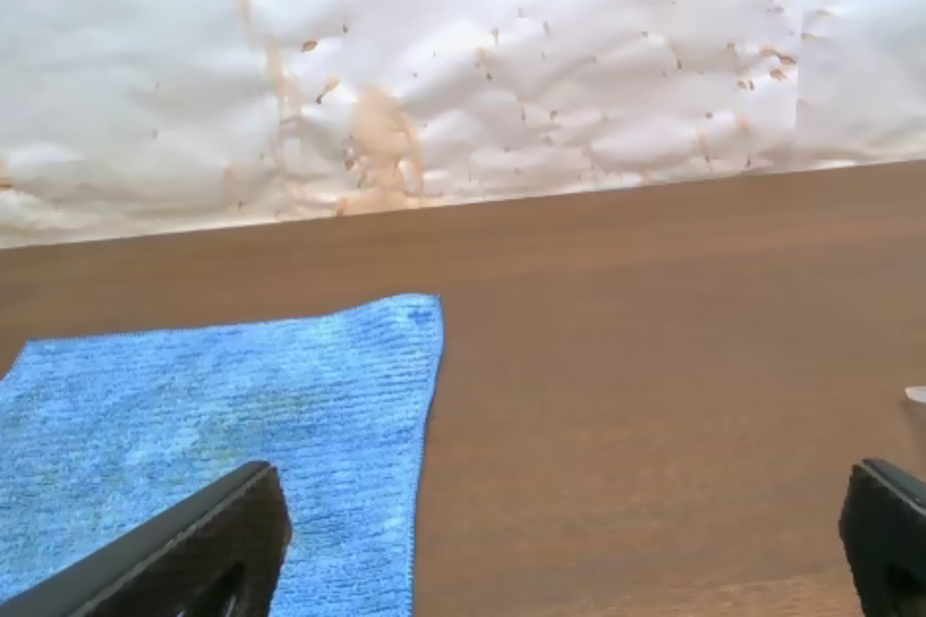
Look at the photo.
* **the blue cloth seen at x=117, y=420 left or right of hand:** Left.
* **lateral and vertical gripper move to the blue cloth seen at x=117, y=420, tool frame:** 27.4 centimeters to the left; 18.1 centimeters down.
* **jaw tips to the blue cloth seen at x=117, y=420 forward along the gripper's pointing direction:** 21.1 centimeters.
